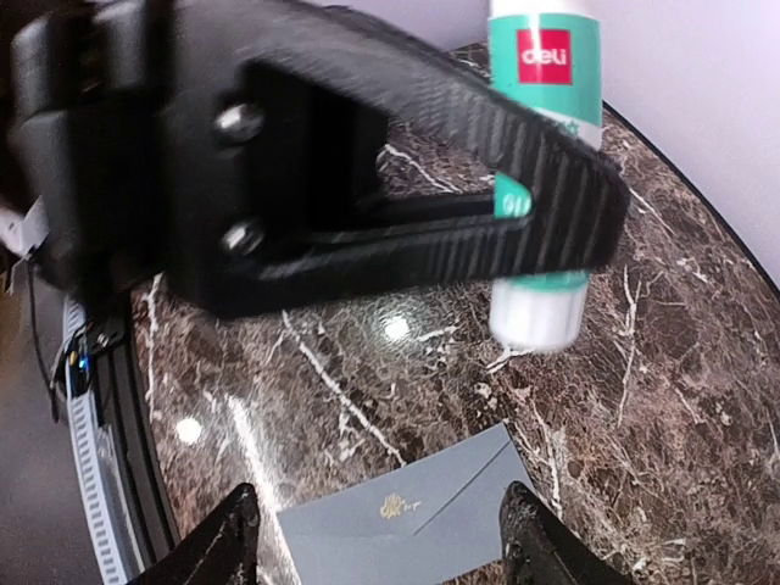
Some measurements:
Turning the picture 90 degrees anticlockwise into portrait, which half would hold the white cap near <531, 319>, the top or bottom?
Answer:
top
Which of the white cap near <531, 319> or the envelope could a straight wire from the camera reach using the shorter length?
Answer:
the white cap
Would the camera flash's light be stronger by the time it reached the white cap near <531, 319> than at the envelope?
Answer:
yes
